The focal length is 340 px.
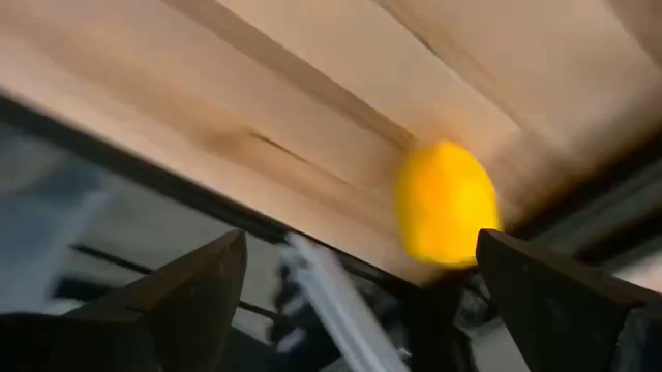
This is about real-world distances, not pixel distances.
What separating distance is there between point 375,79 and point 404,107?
0.072 ft

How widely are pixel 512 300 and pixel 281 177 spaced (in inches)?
5.59

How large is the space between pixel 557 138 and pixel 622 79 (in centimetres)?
3.8

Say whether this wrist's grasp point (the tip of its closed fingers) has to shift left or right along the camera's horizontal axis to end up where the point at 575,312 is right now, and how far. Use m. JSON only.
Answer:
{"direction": "right", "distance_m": 0.039}

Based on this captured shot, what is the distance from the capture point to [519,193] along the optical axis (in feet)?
0.681

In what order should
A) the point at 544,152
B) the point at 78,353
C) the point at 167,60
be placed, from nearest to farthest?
1. the point at 78,353
2. the point at 167,60
3. the point at 544,152

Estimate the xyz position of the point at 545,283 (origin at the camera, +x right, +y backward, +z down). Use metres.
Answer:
(0.048, -0.077, 0.022)

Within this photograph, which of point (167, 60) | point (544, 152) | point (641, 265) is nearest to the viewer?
point (167, 60)

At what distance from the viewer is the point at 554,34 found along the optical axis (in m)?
0.148

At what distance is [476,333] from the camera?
0.732ft

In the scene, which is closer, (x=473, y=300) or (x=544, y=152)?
(x=544, y=152)

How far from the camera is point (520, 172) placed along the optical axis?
19.7 centimetres

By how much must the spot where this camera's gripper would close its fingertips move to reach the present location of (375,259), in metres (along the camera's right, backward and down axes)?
(0.017, -0.141, 0.035)

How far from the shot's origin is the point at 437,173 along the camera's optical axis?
16.2 cm

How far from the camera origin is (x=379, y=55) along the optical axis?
154 mm

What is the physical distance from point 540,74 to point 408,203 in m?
0.088

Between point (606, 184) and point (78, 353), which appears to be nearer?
point (78, 353)

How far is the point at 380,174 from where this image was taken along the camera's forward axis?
0.199 meters

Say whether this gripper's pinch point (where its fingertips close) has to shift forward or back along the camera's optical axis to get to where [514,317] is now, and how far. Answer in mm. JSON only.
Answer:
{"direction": "back", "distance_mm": 20}

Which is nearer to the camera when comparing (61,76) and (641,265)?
(61,76)

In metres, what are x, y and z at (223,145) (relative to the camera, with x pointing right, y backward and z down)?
(-0.063, -0.186, -0.024)

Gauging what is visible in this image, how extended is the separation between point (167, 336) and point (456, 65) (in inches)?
6.08

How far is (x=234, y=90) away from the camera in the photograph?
0.166 metres

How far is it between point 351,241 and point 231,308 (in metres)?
0.150

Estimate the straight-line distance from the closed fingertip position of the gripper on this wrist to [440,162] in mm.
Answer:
74

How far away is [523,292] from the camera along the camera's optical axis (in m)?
0.085

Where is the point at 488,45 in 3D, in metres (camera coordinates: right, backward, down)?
(0.068, -0.151, -0.064)
